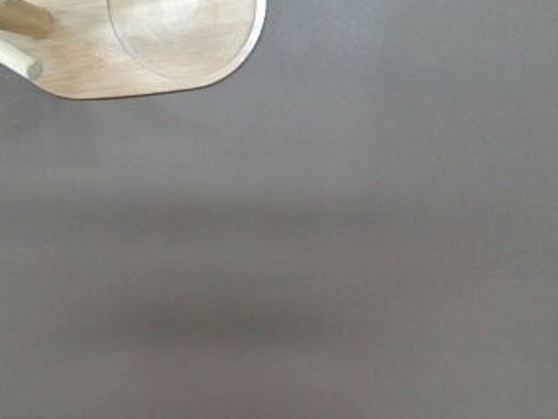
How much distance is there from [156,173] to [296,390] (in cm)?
25.0

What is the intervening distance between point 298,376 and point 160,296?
0.508ft

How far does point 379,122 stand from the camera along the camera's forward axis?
0.556m

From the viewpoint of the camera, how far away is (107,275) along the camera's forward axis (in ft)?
1.868

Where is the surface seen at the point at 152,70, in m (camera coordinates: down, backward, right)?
(-0.115, -0.530, -0.106)

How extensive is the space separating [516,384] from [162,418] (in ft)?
1.157

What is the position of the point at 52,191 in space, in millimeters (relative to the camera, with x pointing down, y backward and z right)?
(-16, -550, -202)

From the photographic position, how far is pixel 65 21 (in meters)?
0.517

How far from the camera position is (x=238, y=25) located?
0.524 meters

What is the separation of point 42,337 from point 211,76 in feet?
0.951

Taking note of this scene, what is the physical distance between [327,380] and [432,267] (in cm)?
14.9

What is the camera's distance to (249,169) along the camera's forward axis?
55.7cm

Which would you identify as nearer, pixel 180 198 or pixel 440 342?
pixel 180 198

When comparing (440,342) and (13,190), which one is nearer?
(13,190)

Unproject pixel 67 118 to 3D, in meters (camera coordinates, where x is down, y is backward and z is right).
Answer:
(-0.077, -0.538, -0.183)

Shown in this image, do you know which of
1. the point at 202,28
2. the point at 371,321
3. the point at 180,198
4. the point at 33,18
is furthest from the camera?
the point at 371,321

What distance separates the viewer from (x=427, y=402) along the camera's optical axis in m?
0.617

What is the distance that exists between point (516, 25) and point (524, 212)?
0.528ft

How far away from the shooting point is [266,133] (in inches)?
21.72

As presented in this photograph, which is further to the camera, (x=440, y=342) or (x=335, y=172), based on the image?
(x=440, y=342)

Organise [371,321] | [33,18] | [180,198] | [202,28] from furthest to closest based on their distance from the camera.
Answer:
[371,321] > [180,198] > [202,28] > [33,18]

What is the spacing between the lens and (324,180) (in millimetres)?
564

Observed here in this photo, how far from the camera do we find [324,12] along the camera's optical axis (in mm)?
534
